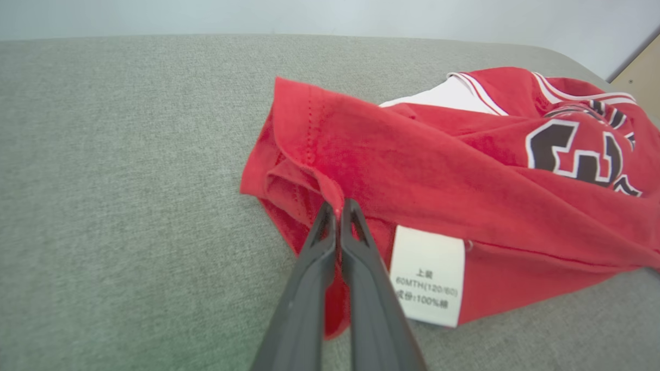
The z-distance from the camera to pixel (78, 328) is 9 centimeters.
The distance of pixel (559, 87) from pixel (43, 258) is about 39 centimeters.
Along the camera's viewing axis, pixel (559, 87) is 25 centimeters out.
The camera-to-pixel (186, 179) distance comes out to 13 centimeters.
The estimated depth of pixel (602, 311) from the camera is 14 centimeters.
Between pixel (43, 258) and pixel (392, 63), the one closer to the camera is pixel (43, 258).
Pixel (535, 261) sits 12 centimeters from the camera.
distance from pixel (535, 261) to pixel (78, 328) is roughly 18 centimeters
